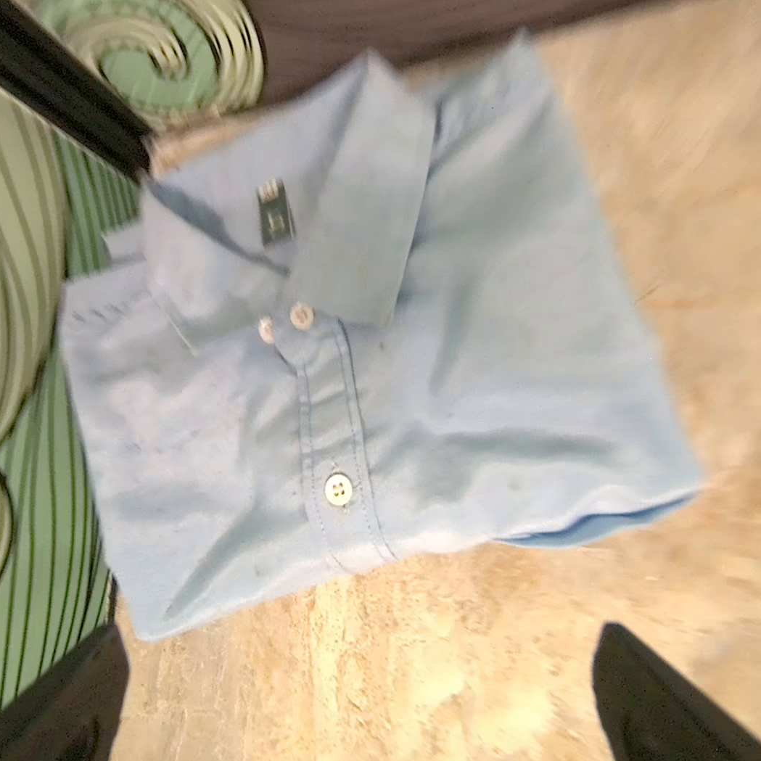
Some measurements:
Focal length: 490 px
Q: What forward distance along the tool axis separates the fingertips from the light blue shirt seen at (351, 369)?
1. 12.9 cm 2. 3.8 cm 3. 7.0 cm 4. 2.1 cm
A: 1.
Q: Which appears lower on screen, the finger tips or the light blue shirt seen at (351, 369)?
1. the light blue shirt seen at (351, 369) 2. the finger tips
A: 2.
